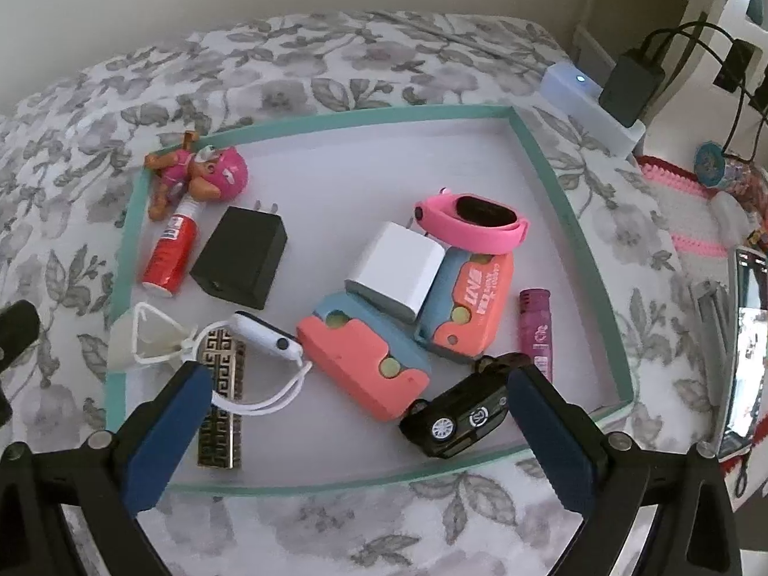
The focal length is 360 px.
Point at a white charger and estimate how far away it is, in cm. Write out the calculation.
Position in the image: (397, 270)
Edges: (377, 307), (413, 231)
Size in pixels = sqrt((413 - 377)**2 + (307 - 231)**2) = 84 px
Real size ~ 4.5 cm
Distance from the camera = focal length * real size / size in pixels = 360 * 4.5 / 84 = 19.3 cm
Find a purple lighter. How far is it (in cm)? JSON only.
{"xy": [537, 336], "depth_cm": 17.9}
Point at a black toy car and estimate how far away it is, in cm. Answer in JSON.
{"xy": [461, 414], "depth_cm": 14.5}
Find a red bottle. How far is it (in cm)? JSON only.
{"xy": [171, 257], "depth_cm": 20.1}
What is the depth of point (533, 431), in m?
0.083
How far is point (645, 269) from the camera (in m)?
0.208
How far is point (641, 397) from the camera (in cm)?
16.6
